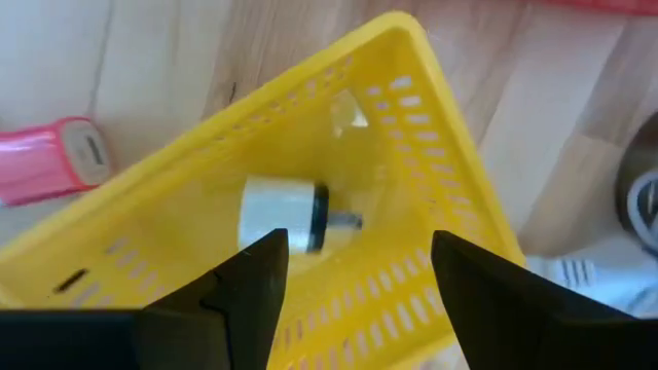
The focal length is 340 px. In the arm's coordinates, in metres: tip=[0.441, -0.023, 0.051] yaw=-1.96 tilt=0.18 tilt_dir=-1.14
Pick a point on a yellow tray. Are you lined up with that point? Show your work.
Yellow tray: at (411, 114)
Going straight down, the gripper lands at: (342, 209)
Gap right in the image ~ 0.022 m
Gap up in the image ~ 0.041 m
Image right, in the arm's axes = (cos(yaw), sin(yaw)) = (cos(-1.96), sin(-1.96)) = (-0.379, -0.925)
Image up, in the arm's axes = (-sin(yaw), cos(yaw)) = (0.925, -0.379)
Move = gap right * image right + gap up * image up = 0.022 * (-0.379, -0.925) + 0.041 * (0.925, -0.379) = (0.030, -0.036) m
Target = tip + move = (0.441, -0.023) + (0.030, -0.036) = (0.471, -0.059) m
Distance to move = sqrt(0.030**2 + (-0.036)**2) = 0.047 m
Lined up (within 0.02 m)? 0.047 >= 0.02, so no
